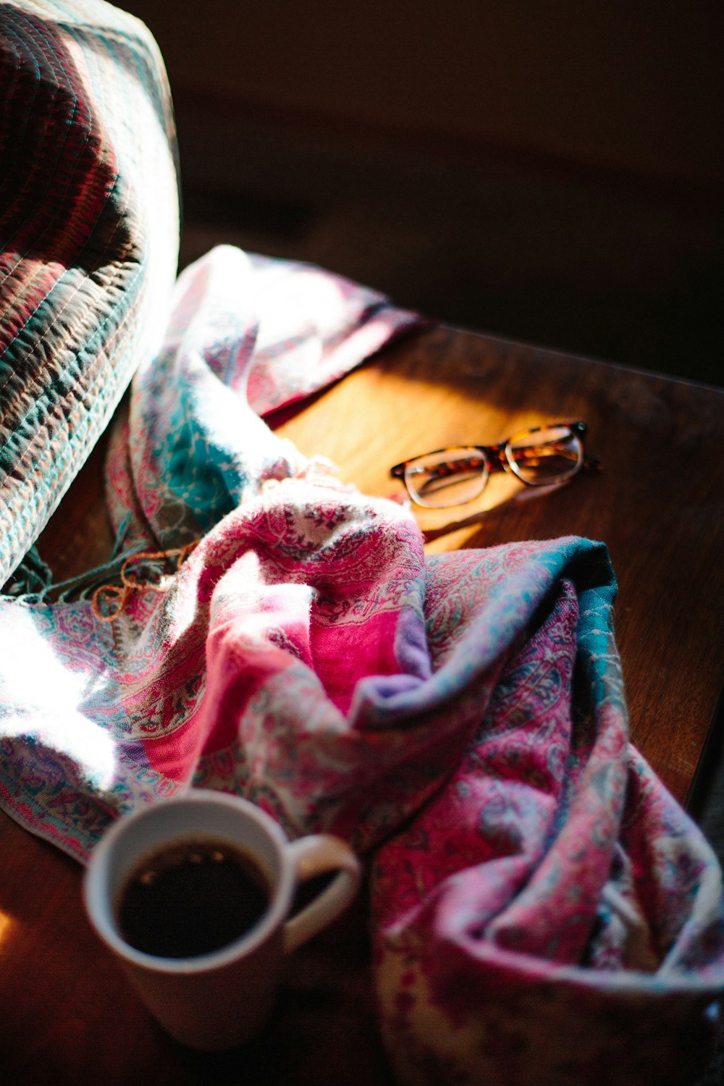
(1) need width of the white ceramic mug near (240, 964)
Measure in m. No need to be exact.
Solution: ~0.09 meters.
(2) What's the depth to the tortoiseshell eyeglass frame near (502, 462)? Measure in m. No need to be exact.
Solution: ~0.68 meters.
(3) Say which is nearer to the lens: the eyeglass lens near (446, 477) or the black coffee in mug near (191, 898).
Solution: The black coffee in mug.
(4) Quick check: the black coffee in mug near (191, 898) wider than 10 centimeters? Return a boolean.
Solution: False
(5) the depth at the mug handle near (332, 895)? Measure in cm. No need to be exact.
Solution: ~38 centimeters.
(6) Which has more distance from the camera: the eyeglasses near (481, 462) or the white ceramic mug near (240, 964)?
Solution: The eyeglasses.
